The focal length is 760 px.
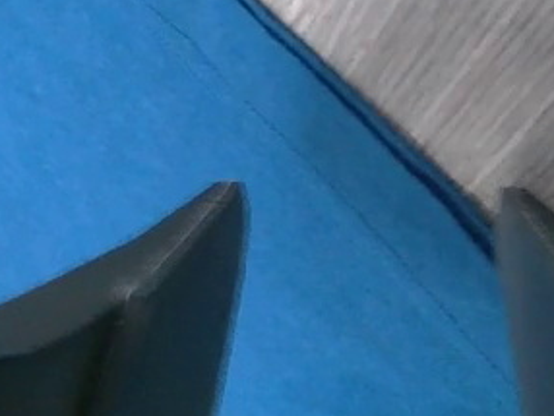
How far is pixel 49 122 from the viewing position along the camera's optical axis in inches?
9.40

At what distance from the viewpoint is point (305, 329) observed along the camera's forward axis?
205mm

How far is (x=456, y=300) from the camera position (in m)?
0.168

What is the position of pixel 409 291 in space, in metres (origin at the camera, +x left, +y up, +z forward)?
(-0.031, -0.019, 0.176)

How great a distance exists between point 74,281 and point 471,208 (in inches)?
3.38

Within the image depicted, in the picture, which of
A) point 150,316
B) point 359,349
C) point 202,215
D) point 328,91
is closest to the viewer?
point 150,316

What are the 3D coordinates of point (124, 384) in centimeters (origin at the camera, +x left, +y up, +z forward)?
(1.6, -1.9, 8.8)

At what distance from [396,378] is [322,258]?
0.035 metres

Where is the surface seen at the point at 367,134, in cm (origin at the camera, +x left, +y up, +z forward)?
(-2.0, 1.6, 16.5)

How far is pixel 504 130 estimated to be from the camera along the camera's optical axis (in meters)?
0.143

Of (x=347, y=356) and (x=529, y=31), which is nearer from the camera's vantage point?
(x=529, y=31)

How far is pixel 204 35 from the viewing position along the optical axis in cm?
18.2

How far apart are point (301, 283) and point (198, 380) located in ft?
0.259

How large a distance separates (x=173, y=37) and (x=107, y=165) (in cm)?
5.5

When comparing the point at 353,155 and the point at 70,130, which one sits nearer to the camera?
the point at 353,155

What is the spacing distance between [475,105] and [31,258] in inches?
7.39

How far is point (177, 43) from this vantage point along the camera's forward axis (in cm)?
18.8

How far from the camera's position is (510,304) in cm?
13.8

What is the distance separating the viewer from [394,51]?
0.495 ft

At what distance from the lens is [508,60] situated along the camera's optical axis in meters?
0.136

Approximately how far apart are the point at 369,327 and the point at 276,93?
6.2cm

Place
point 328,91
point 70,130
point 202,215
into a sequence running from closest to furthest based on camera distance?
1. point 202,215
2. point 328,91
3. point 70,130

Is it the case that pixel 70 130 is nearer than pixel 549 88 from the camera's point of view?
No
